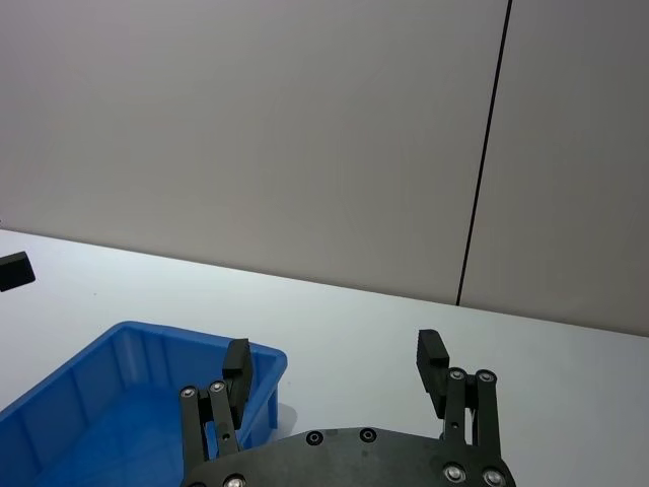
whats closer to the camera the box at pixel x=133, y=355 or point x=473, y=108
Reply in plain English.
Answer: The box at pixel x=133, y=355 is closer.
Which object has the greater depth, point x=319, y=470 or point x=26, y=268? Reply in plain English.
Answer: Point x=26, y=268 is further.
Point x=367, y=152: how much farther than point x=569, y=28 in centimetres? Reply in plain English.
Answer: The gap is 10.9 cm.
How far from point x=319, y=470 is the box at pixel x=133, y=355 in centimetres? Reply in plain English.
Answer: Roughly 35.7 cm.
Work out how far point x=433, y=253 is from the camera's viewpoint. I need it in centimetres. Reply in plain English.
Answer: 54.4 cm, roughly.
